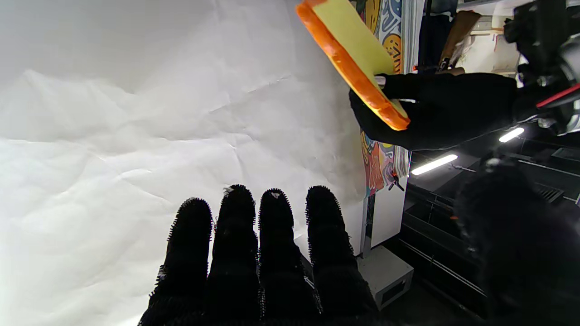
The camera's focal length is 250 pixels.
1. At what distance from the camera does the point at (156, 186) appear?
66.7 cm
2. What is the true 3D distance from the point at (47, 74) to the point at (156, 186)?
32.7 cm
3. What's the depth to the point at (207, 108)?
68.4 cm
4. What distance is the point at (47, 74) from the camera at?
49.5 cm
